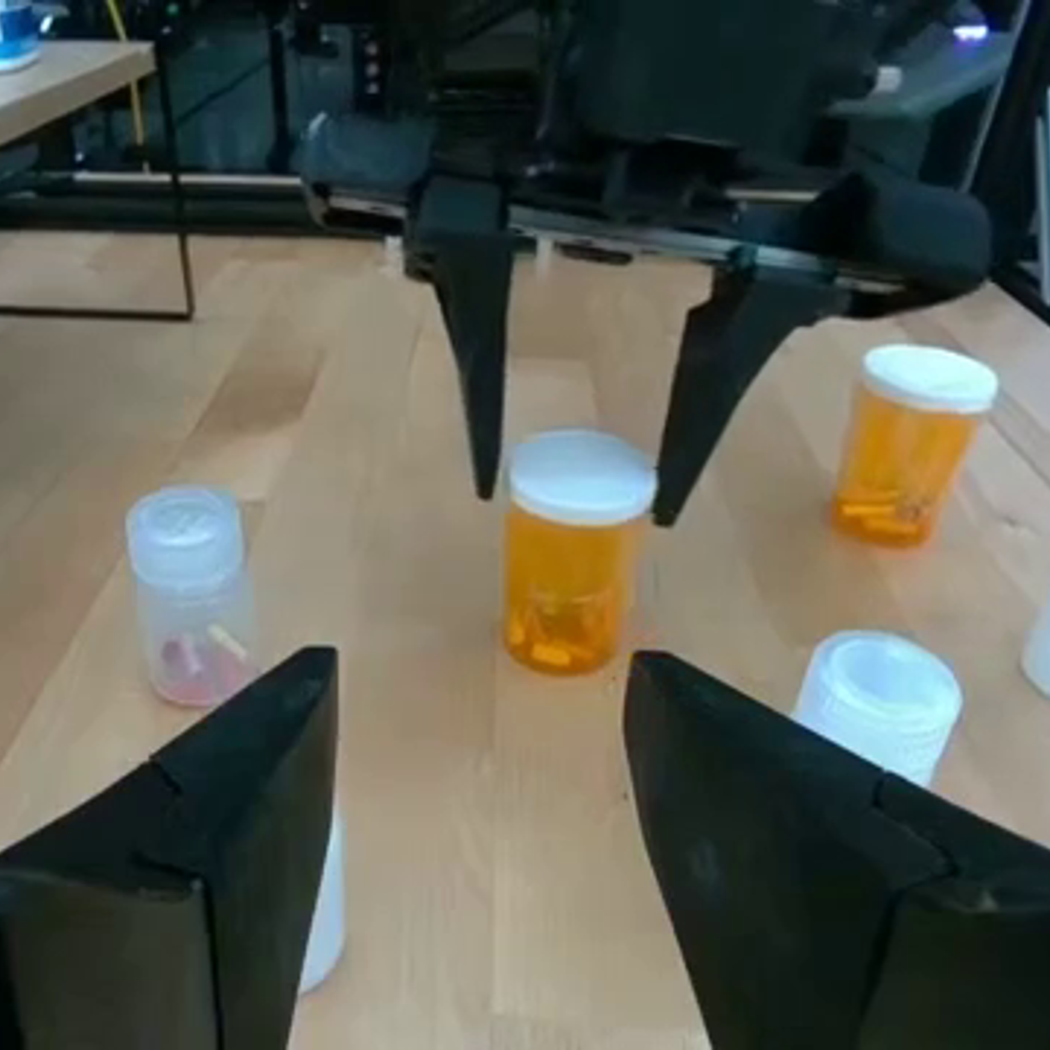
(1) From the image, estimate how long the orange bottle at (928, 389) really is. Report lengths in mm. A rough figure will do. Leave out the unit.
Solution: 75
(2) In this picture, how far from the camera is the orange bottle at (928, 389), in mm? A rough figure will do. Leave out the unit.
Solution: 333
